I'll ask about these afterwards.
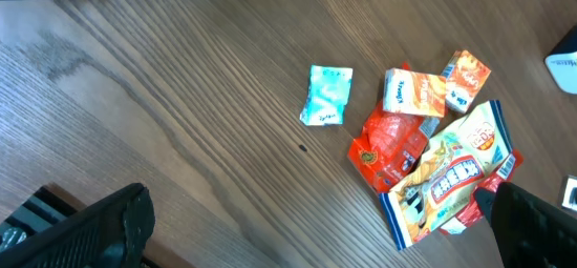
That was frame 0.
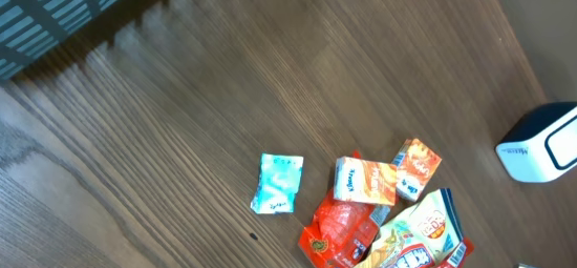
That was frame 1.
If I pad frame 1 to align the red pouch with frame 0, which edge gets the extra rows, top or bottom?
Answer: bottom
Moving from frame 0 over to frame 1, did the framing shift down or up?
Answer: up
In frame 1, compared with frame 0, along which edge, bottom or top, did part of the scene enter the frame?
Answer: top
